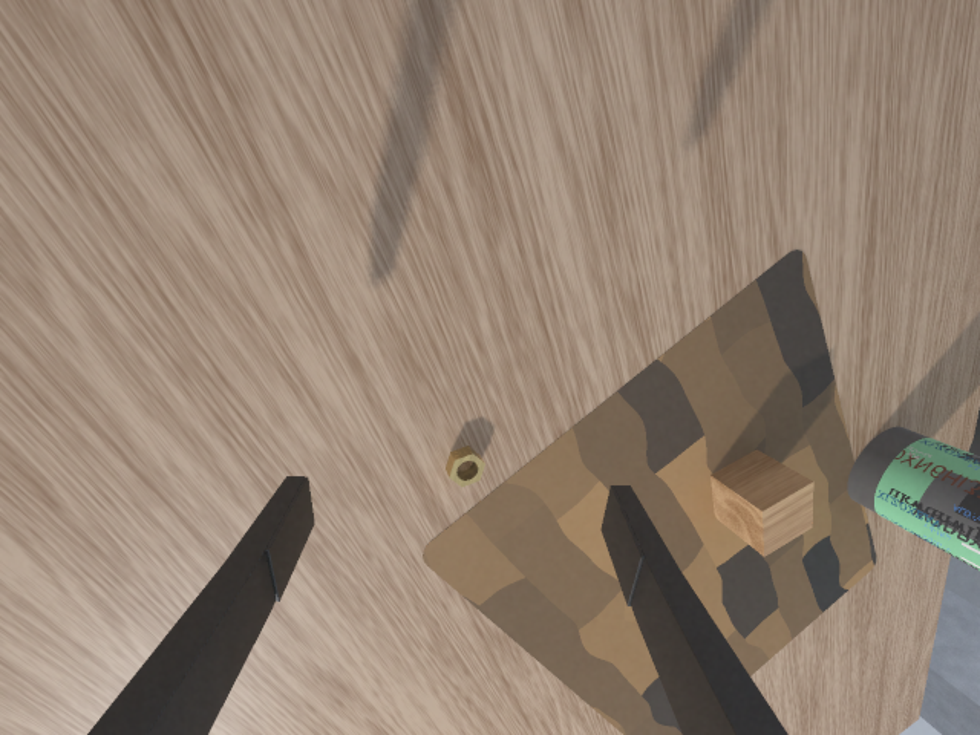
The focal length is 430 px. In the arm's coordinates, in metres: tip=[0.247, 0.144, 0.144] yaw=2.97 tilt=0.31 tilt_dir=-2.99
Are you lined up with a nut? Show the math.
Nut: at (467, 473)
Where the gripper would land: (427, 427)
Gap right in the image ≈ 0.016 m
Gap up in the image ≈ -0.021 m
Image right, in the arm's axes = (cos(yaw), sin(yaw)) = (cos(2.97), sin(2.97)) = (-0.985, 0.171)
Image up, in the arm's axes = (-sin(yaw), cos(yaw)) = (-0.171, -0.985)
Move = gap right × image right + gap up × image up = 0.016 × (-0.985, 0.171) + (-0.021) × (-0.171, -0.985) = (-0.012, 0.023) m
New position = tip + move = (0.247, 0.144) + (-0.012, 0.023) = (0.235, 0.167) m
Length of the move = √((-0.012)² + 0.023²) = 0.026 m
Lined up (within 0.02 m)? 0.026 ≥ 0.02, so no
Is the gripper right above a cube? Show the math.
Cube: at (763, 501)
Where the gripper would land: (427, 427)
Gap right in the image ≈ 0.153 m
Gap up in the image ≈ -0.043 m
Image right, in the arm's axes = (cos(yaw), sin(yaw)) = (cos(2.97), sin(2.97)) = (-0.985, 0.171)
Image up, in the arm's axes = (-sin(yaw), cos(yaw)) = (-0.171, -0.985)
Move = gap right × image right + gap up × image up = 0.153 × (-0.985, 0.171) + (-0.043) × (-0.171, -0.985) = (-0.143, 0.069) m
New position = tip + move = (0.247, 0.144) + (-0.143, 0.069) = (0.104, 0.213) m
Length of the move = √((-0.143)² + 0.069²) = 0.159 m
Lined up (within 0.02 m)? 0.159 ≥ 0.02, so no
